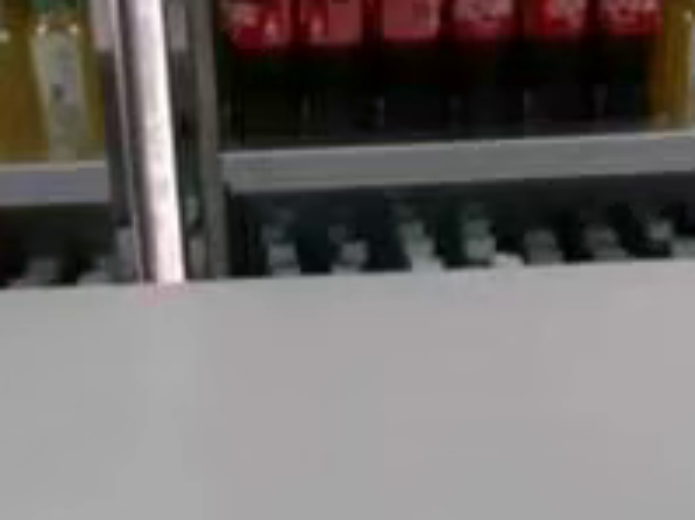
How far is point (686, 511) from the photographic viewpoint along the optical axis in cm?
39.6

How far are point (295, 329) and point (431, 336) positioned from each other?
6.5 centimetres

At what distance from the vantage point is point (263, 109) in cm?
113.7

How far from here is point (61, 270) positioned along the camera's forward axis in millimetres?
1291

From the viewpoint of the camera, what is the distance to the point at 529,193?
139.1 centimetres

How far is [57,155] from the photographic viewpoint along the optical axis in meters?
1.128

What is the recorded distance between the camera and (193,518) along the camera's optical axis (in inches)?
15.91

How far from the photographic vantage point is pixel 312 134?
1152 millimetres

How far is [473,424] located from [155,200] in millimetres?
611

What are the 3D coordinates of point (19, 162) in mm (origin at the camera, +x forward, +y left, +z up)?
(1117, 309, 90)

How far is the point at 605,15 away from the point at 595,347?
66.7 cm

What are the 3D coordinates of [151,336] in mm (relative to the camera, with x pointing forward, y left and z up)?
(546, 91, -37)

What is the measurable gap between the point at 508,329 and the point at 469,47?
627 mm

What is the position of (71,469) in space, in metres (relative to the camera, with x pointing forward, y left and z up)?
(0.438, 0.104, -0.080)

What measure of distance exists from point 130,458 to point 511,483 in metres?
0.145

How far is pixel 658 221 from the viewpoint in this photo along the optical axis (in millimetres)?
1332

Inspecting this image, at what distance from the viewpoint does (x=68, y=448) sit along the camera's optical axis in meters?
0.453
